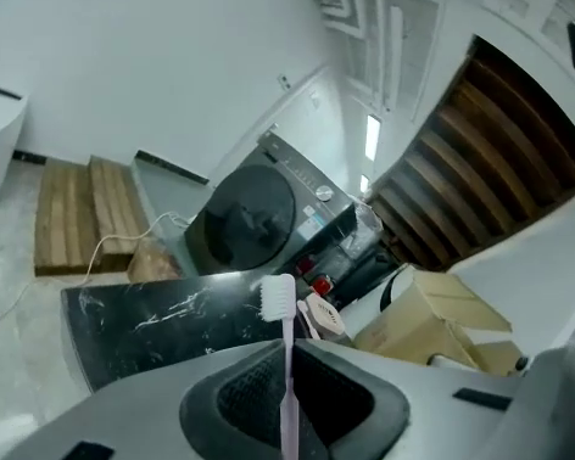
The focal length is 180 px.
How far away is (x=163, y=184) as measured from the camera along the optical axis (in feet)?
4.632

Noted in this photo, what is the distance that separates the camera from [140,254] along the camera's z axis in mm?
819

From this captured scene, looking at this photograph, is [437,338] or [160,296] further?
[437,338]

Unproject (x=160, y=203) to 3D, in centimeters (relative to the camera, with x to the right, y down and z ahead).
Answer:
(-92.3, -20.8, 119.2)

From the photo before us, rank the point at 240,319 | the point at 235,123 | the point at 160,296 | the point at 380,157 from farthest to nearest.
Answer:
the point at 380,157, the point at 235,123, the point at 240,319, the point at 160,296

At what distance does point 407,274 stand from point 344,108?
2696 millimetres

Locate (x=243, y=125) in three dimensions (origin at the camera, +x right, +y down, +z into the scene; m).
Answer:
(-0.476, -1.137, 1.860)

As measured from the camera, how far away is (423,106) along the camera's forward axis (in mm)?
1515

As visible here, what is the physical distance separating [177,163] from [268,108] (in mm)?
1141

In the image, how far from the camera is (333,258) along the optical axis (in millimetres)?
1525

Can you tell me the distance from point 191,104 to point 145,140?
49.5 cm

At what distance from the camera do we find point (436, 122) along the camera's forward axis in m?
1.264

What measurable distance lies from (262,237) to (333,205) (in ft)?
1.059

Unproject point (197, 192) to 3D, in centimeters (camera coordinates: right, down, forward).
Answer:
(-93.2, -40.2, 181.8)

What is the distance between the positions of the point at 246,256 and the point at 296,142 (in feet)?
7.664

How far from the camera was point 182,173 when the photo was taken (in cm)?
176.4

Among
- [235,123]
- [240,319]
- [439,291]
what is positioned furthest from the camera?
[235,123]

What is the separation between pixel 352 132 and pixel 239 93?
2533 mm

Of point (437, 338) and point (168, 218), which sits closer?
point (437, 338)

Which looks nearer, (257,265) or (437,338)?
(437,338)

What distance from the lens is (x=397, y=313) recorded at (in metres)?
0.621

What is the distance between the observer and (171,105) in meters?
1.217

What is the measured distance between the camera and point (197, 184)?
1971 millimetres
